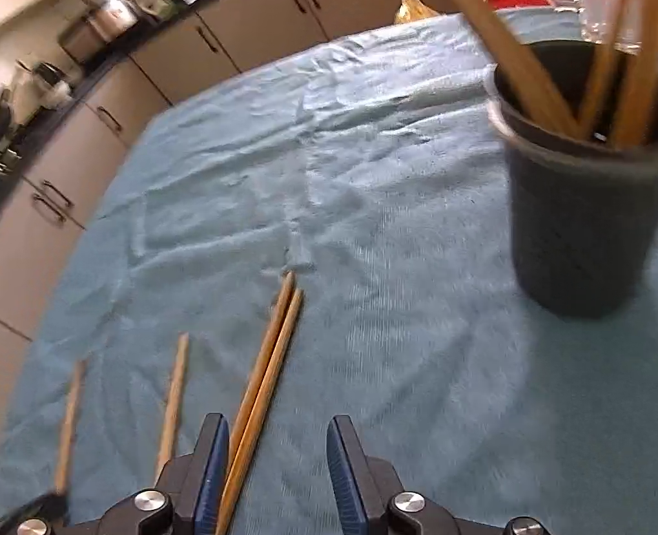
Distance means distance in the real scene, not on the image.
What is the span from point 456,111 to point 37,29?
2.208 meters

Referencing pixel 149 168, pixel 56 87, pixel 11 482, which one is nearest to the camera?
pixel 11 482

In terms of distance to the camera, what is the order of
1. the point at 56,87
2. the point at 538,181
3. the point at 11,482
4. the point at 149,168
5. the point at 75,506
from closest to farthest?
the point at 538,181 → the point at 75,506 → the point at 11,482 → the point at 149,168 → the point at 56,87

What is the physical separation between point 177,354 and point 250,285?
0.212ft

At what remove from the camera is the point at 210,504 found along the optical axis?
7.3cm

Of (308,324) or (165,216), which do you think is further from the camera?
(165,216)

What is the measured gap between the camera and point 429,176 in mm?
249

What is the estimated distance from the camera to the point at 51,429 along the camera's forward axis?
243 millimetres

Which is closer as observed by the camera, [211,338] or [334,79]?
[211,338]

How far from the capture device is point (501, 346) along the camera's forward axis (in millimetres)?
169

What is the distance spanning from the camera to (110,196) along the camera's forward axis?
0.443m

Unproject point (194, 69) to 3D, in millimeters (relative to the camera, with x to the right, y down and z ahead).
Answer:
(-499, -807, 1376)

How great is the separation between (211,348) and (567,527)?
215 mm

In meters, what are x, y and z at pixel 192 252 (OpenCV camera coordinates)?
(-0.106, -0.013, 0.296)

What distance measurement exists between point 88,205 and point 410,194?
115.2 centimetres

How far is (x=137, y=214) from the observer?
377 millimetres

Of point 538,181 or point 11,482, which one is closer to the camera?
point 538,181

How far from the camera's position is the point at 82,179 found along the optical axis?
1.053 m

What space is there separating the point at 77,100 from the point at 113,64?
0.888 feet

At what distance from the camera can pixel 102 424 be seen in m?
0.227

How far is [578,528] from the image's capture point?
4.24 inches

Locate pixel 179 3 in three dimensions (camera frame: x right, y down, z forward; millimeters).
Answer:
(-580, -1174, 1354)

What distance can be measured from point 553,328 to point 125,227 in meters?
0.386
